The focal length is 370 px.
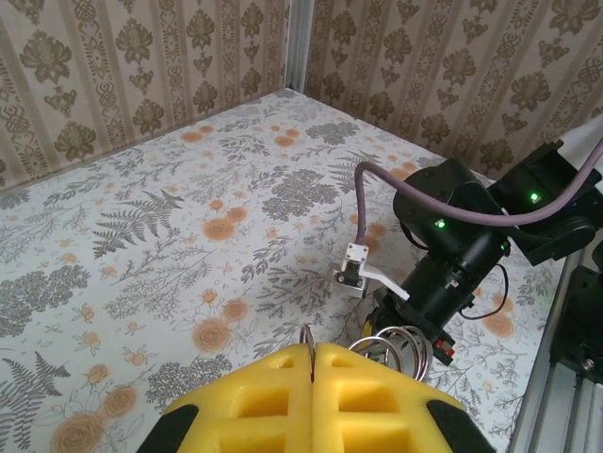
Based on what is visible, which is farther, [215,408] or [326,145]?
[326,145]

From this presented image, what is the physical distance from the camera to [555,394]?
41.0cm

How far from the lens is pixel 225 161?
2.191 ft

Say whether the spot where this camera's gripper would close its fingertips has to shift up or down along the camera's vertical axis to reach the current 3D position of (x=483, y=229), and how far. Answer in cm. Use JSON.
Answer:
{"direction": "up", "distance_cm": 3.2}

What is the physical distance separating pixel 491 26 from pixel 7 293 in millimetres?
853

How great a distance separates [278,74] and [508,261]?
709mm

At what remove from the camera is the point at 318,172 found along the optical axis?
0.68 m

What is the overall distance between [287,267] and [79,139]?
436 mm

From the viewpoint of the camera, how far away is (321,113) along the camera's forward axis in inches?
33.86

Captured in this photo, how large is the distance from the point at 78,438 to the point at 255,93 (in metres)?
0.80

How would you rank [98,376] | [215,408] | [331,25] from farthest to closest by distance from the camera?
[331,25] → [98,376] → [215,408]

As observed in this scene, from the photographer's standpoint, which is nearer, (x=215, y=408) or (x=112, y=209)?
(x=215, y=408)

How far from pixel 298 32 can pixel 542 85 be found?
0.56 meters

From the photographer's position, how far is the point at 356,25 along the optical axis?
82.3 centimetres

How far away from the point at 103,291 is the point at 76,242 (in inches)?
3.90

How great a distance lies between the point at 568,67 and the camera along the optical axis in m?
0.62

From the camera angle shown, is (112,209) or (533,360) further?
(112,209)

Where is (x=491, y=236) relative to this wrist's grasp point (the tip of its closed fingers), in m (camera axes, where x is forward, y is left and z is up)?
(0.229, -0.163, 0.026)

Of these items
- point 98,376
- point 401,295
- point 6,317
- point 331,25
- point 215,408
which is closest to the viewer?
point 215,408

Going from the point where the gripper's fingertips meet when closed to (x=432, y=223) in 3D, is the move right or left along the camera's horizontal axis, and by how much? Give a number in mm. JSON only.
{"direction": "right", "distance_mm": 102}

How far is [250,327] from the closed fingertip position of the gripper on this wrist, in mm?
350

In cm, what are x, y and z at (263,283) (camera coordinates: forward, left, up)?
(47.5, 5.4, -7.3)

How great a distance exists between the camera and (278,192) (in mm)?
618

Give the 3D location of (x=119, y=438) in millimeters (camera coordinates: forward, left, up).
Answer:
(328, 168, -191)

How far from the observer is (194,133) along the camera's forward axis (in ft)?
2.39

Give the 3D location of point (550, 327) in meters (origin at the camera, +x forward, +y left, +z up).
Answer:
(0.481, -0.326, -0.132)

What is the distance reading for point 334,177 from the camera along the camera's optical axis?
67.1cm
